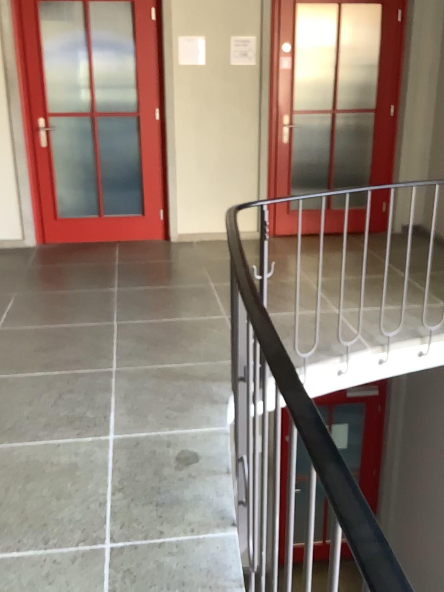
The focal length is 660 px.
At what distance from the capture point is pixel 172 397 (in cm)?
309

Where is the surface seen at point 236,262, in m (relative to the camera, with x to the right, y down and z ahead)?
(0.05, -0.12, 2.38)

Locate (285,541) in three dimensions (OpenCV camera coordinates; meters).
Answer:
(0.12, 0.48, 1.27)

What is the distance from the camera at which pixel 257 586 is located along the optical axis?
5.42 ft

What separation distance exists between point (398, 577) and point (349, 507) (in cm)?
14

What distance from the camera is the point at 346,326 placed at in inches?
156

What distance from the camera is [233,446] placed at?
1.77 m

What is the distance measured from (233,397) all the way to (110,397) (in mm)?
1407

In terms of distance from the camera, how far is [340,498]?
0.89 meters

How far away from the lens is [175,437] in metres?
2.76

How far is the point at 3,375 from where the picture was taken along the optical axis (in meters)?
3.33

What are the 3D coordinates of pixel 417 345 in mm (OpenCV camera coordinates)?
(1135, 287, 3831)

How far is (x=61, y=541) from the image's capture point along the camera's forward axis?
2154mm

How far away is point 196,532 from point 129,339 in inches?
67.4

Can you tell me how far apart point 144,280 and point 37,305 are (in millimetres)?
843

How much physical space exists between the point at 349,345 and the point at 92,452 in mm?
1716

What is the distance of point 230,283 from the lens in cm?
233
